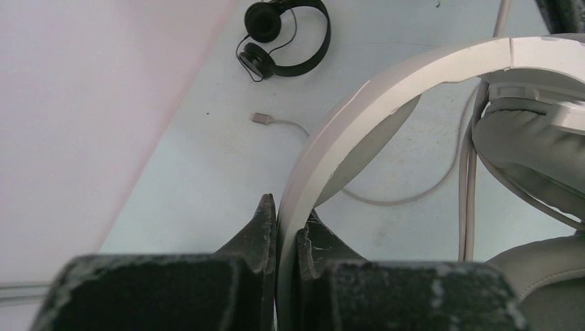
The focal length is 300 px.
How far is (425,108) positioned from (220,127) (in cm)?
37.9

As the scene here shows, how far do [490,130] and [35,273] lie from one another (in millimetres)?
811

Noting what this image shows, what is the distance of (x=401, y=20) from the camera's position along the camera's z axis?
46.4 cm

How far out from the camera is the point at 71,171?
57.6cm

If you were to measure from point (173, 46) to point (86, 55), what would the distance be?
16.4cm

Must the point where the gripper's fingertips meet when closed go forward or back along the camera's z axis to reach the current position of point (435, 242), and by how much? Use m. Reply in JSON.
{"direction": "forward", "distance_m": 0.207}

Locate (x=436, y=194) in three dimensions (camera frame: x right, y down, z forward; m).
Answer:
(0.178, 0.036, 0.371)

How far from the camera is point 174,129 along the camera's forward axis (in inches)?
26.12

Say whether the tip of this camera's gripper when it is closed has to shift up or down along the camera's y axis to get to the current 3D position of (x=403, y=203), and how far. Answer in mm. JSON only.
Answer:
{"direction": "down", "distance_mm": 31}

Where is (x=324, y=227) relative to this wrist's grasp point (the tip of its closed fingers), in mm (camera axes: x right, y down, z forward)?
(13, 3, -49)

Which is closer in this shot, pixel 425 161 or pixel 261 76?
pixel 425 161

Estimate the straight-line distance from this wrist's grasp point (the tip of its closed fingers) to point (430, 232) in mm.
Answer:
279

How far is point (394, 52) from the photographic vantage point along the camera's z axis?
0.455 m

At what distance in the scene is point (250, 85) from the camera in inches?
23.04

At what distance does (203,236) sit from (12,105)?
37.4cm

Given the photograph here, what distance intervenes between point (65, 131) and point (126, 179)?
16.2 cm

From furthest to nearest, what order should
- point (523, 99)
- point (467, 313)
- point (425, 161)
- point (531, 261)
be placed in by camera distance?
point (425, 161), point (531, 261), point (523, 99), point (467, 313)

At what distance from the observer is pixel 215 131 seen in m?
0.597

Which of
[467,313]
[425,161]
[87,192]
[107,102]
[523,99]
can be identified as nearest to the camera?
[467,313]

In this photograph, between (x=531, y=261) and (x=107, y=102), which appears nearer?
(x=531, y=261)

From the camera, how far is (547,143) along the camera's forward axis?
108 millimetres

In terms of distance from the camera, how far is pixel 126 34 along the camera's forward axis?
55.3 cm

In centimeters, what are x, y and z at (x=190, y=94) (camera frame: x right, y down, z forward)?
(-23.6, -16.4, 67.2)

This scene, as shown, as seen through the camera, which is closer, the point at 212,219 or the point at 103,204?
the point at 212,219

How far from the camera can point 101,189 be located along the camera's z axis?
63.3 centimetres

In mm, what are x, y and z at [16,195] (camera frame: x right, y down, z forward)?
(-499, 52, 526)

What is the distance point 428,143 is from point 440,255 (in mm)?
144
